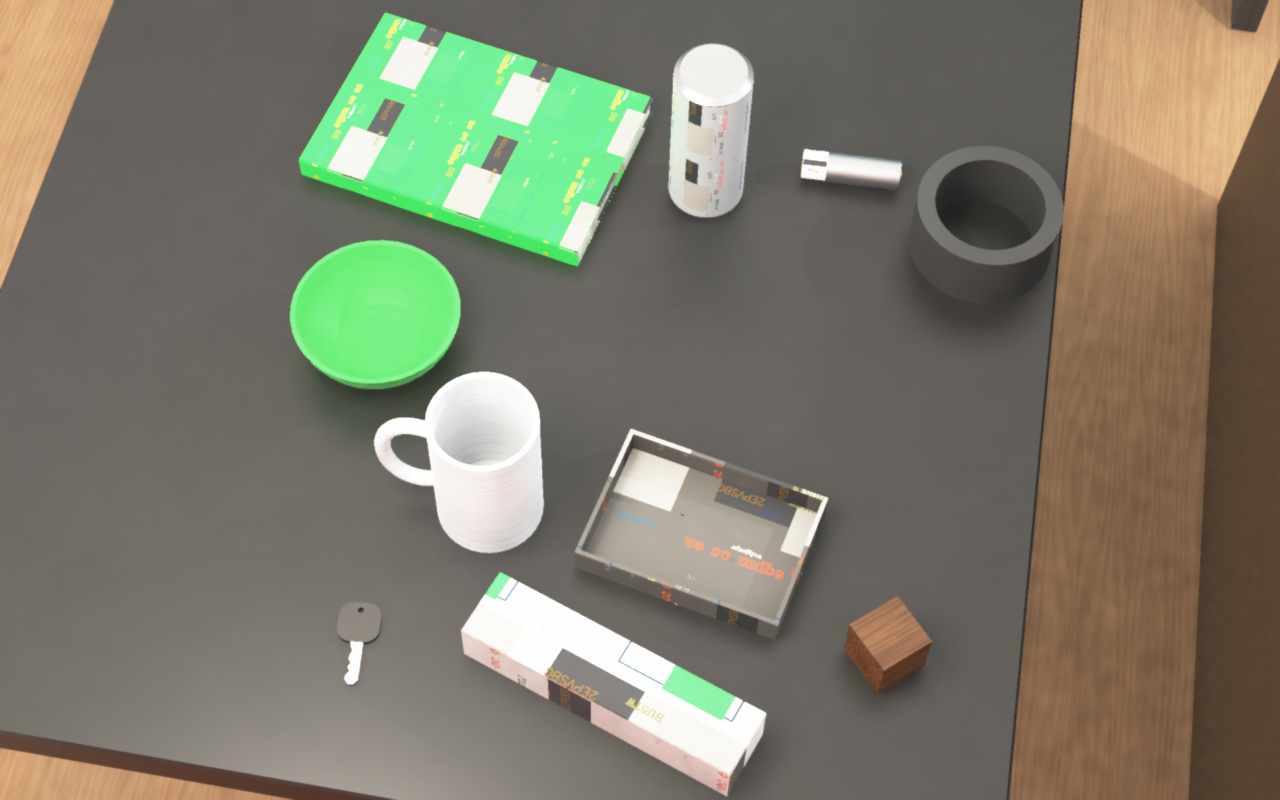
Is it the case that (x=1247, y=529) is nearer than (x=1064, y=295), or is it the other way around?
(x=1247, y=529)

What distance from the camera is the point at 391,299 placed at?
58.04 inches

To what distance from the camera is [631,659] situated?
4.293 ft

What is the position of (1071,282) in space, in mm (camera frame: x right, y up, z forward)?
(477, 130, 2375)

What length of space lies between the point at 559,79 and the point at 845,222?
23.4cm

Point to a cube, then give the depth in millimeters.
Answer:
(887, 644), 1317 millimeters

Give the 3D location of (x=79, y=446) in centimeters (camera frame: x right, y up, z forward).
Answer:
(-37.1, -3.1, 142.0)

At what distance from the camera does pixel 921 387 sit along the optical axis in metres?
1.453

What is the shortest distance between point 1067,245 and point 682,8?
90.8 cm

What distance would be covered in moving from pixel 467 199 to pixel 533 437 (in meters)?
0.267

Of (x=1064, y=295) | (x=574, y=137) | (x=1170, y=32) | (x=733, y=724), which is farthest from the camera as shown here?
(x=1170, y=32)

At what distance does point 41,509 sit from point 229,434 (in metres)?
0.130

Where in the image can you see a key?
(358, 632)

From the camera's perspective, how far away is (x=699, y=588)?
1371 millimetres

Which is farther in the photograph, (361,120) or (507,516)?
(361,120)

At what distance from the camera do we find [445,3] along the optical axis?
1.618 metres

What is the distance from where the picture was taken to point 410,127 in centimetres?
153.7

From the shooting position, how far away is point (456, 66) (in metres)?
1.566

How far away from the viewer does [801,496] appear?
4.559 feet
